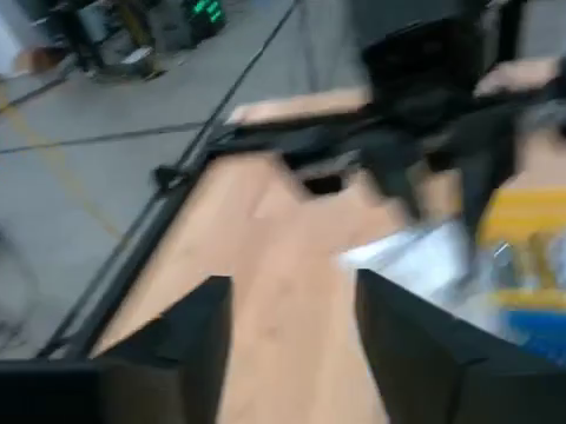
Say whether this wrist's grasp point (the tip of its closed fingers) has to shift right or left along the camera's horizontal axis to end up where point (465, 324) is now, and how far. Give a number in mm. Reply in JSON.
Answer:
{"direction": "right", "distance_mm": 33}

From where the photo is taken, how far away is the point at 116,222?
99.08 inches

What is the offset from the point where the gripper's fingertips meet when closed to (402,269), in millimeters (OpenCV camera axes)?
(58, 9, 88)

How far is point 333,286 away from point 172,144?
120.31 inches

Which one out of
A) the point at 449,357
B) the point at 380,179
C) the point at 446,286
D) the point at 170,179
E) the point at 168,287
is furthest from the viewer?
the point at 170,179

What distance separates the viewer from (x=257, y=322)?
0.40 meters

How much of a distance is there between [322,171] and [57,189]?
3.55m

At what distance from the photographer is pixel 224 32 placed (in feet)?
16.64

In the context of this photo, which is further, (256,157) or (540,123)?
(256,157)

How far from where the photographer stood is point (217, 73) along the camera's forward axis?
4082 mm

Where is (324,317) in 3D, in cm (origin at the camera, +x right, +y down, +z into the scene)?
(4.1, 10.5, 38.4)

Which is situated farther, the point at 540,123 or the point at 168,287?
the point at 168,287

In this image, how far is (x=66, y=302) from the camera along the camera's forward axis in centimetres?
203.8

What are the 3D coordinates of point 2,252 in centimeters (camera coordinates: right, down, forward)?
(-204.1, 29.6, 261.9)

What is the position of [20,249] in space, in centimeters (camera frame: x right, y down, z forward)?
(-187.7, 26.5, 258.2)

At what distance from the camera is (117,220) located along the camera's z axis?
2527 millimetres

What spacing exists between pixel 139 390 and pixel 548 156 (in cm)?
55.1

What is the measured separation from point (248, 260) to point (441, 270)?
0.31 metres

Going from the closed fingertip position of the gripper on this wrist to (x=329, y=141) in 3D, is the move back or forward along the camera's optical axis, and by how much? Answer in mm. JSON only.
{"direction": "forward", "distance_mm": 128}

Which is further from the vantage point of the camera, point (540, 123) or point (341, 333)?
point (341, 333)

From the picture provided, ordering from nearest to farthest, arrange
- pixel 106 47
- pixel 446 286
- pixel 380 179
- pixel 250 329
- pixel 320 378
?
pixel 446 286
pixel 380 179
pixel 320 378
pixel 250 329
pixel 106 47

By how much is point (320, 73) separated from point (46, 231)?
2497mm

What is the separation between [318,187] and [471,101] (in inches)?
3.82

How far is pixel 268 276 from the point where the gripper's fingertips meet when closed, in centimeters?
34.0

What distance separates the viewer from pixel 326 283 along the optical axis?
0.42 m

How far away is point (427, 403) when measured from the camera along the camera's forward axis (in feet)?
0.23

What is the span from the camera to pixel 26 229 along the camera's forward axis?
2778mm
